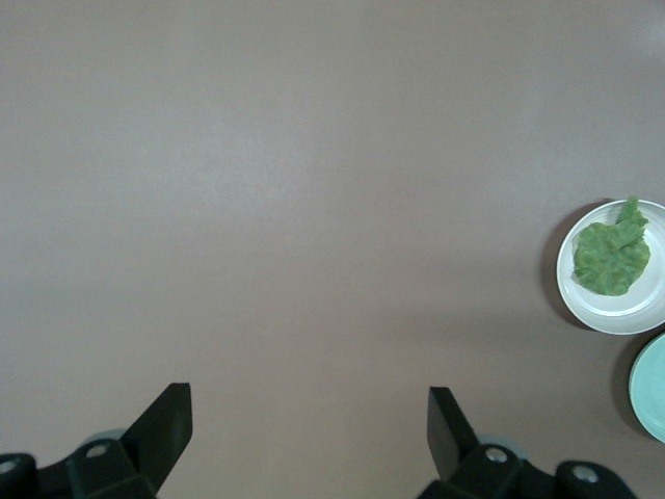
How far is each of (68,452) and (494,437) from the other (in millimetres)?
709

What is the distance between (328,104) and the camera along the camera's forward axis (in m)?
0.598

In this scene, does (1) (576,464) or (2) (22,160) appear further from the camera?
(2) (22,160)

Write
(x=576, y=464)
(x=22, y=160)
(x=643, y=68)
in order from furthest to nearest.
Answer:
(x=22, y=160) > (x=643, y=68) > (x=576, y=464)

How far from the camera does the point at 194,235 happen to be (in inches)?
24.72

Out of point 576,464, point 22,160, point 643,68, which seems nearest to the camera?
point 576,464

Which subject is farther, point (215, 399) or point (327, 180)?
point (215, 399)

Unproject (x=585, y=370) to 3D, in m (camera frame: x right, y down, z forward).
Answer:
(0.390, 0.182, 0.623)

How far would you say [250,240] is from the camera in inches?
24.60

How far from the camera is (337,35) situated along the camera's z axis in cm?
58.8

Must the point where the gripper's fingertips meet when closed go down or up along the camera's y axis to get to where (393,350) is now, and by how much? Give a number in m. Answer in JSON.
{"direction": "down", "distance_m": 0.090}

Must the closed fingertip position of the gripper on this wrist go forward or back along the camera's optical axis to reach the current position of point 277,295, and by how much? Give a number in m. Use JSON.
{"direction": "forward", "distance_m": 0.468}

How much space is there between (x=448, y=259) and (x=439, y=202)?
8.8 centimetres

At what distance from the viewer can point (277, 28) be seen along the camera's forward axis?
0.590m

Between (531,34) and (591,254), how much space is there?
331mm

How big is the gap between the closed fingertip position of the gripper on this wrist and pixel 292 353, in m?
0.490

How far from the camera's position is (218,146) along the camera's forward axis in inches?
24.09

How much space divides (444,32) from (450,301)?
39.8 centimetres

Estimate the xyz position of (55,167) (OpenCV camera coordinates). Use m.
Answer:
(-0.440, -0.135, 0.627)

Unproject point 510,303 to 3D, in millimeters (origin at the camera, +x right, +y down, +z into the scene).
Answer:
(269, 75, 618)

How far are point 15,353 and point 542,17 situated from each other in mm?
975

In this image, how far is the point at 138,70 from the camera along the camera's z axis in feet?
1.985

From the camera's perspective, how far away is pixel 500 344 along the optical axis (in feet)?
2.050

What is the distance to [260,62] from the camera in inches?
23.48

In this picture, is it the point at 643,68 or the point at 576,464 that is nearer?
the point at 576,464

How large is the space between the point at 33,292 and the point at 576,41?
91.8 cm

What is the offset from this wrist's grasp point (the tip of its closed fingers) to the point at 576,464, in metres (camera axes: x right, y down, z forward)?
(0.071, -0.010, -0.064)
